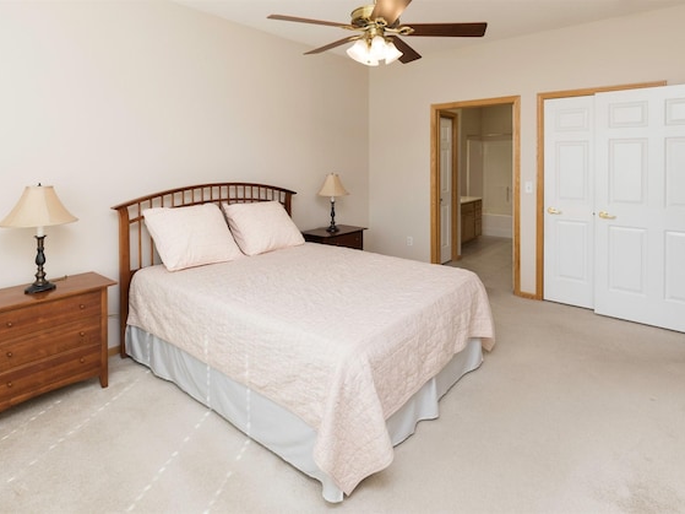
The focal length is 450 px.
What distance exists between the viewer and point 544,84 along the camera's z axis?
436 centimetres

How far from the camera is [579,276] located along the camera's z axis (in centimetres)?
434

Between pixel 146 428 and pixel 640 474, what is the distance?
241 cm

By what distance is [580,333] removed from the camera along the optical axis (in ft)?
12.2

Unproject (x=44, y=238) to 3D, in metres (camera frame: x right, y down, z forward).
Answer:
(-1.90, -0.12, 2.88)

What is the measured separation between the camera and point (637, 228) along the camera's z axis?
3835 mm

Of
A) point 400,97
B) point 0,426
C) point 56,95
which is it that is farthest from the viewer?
point 400,97

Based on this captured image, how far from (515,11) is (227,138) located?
268 cm

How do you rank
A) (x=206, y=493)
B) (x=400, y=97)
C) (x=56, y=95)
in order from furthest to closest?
1. (x=400, y=97)
2. (x=56, y=95)
3. (x=206, y=493)

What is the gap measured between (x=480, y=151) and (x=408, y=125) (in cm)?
417

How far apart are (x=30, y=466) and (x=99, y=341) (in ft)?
2.71

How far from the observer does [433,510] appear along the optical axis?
5.94 ft

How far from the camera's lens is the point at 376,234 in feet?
19.2

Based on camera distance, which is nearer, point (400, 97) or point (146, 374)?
point (146, 374)

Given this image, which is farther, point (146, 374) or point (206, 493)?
point (146, 374)

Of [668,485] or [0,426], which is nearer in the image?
[668,485]

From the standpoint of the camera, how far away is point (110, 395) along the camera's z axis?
2768mm

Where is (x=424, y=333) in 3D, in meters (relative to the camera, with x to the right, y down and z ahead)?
(0.42, 0.39, 2.32)

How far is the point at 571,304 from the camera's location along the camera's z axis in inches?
174

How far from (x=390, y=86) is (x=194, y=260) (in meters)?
3.53

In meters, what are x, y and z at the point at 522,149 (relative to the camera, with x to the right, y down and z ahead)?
(1.83, -1.10, 4.56)

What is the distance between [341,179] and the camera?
536cm

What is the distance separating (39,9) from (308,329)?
2646 millimetres
